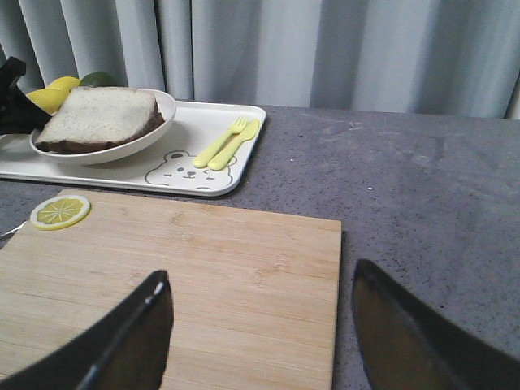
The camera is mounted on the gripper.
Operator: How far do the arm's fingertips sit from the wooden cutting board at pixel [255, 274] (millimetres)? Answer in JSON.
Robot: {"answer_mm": 244}
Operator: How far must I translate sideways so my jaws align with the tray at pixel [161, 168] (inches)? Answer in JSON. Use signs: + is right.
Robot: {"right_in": -5.3}
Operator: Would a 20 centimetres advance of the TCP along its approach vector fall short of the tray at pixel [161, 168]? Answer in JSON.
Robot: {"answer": true}
